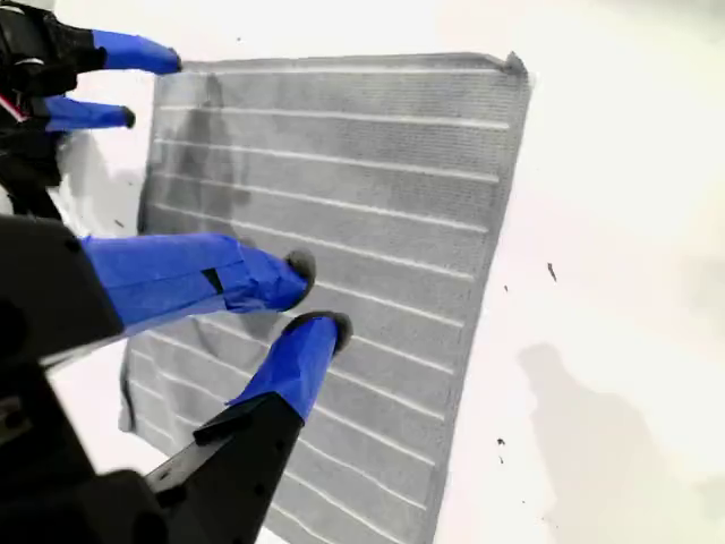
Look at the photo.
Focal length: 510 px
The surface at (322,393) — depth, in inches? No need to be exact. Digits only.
12
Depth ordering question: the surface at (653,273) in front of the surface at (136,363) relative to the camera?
Yes
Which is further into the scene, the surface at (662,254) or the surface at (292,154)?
surface at (292,154)
